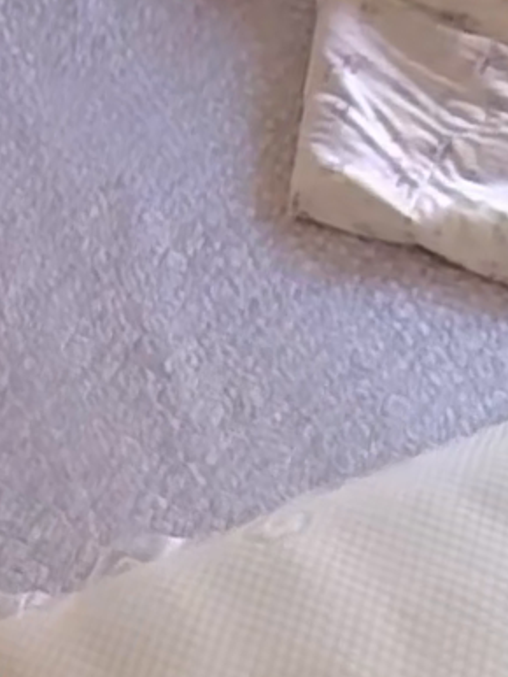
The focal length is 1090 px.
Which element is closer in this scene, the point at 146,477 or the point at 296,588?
the point at 296,588

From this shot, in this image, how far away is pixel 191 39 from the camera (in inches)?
54.45

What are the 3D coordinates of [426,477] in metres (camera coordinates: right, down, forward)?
(0.157, 0.129, 1.019)

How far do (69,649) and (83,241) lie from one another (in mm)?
497

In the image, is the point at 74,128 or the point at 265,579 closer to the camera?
the point at 265,579

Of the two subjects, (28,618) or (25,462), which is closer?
(28,618)

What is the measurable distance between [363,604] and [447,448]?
0.773 feet

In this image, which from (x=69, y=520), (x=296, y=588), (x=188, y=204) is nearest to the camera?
(x=296, y=588)

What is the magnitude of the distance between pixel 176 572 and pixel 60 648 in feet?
0.387

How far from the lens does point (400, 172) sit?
1.246 meters

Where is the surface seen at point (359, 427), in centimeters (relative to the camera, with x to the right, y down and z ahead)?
(10.5, 8.9, 110.7)

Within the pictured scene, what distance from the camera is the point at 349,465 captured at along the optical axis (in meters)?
1.084

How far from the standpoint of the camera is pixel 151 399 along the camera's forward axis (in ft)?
3.656

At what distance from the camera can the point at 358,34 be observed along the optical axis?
1340mm

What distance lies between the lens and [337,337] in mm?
1173

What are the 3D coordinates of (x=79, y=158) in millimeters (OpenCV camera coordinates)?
(-206, -211, 1277)

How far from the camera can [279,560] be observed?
919mm

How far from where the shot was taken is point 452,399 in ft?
3.730

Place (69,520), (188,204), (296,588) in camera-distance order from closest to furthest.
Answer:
(296,588)
(69,520)
(188,204)

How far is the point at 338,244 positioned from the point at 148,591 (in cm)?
48.0

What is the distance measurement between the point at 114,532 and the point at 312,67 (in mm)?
650

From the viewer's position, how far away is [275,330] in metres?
1.173

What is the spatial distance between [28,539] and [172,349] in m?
0.254
